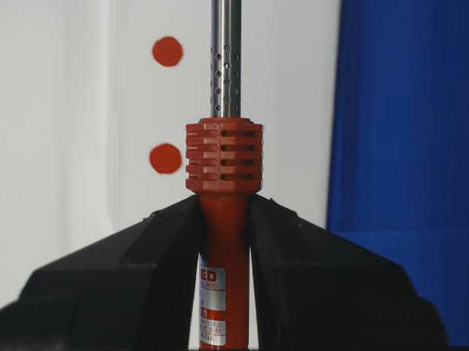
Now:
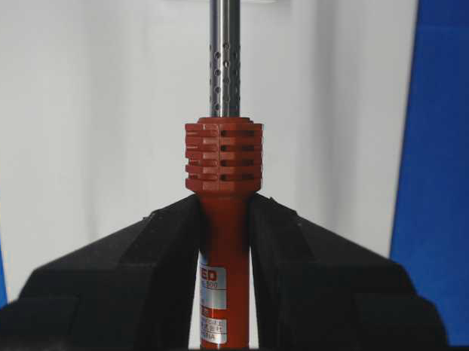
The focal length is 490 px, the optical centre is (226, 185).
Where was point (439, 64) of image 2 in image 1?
hidden
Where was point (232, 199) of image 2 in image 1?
moved
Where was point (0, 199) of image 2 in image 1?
out of view
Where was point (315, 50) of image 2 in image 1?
hidden
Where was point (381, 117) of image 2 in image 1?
hidden
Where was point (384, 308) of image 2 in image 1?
on the gripper
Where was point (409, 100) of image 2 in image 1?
hidden
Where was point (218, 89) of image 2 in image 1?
moved
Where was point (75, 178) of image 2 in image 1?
out of view
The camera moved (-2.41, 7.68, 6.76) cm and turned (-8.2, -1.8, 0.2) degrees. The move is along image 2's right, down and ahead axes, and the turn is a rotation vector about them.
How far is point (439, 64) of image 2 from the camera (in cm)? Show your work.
Match in image 1: hidden, so can't triangulate
Estimated depth ≈ 28.0 cm
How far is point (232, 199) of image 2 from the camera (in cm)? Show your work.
Match in image 1: it moved, so can't triangulate
Estimated depth ≈ 15.0 cm
